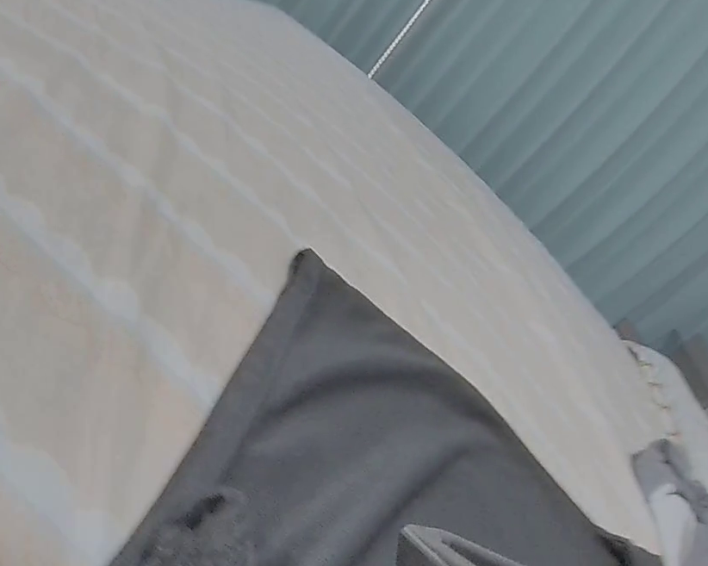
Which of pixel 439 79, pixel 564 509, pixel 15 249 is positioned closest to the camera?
pixel 15 249

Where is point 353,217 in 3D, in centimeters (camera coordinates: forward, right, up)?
(39.9, 0.1, 5.7)

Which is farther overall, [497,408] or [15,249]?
[497,408]

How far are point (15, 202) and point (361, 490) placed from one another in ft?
0.644

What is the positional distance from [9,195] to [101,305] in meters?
0.069

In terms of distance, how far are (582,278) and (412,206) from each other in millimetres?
1444

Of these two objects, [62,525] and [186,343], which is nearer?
[62,525]

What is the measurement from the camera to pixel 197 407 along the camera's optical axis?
15.9cm

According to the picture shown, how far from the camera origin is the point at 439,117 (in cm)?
160.2

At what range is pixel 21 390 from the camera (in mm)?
111

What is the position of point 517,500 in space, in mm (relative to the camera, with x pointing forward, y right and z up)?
(273, 110, -132)

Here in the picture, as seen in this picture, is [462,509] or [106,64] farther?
[106,64]

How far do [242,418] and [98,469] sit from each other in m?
0.060

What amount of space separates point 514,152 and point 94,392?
5.545 ft

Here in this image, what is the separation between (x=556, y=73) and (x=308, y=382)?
1652 millimetres

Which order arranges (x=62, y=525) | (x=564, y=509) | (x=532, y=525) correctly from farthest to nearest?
(x=564, y=509), (x=532, y=525), (x=62, y=525)

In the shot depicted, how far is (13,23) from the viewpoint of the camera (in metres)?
0.250

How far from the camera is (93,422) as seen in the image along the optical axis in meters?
0.124

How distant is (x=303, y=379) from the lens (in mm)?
202

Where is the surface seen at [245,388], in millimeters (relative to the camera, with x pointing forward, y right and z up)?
(175, -43, -43)

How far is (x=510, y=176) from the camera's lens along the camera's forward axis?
1638mm

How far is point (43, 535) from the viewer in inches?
3.57

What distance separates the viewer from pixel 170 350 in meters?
0.167
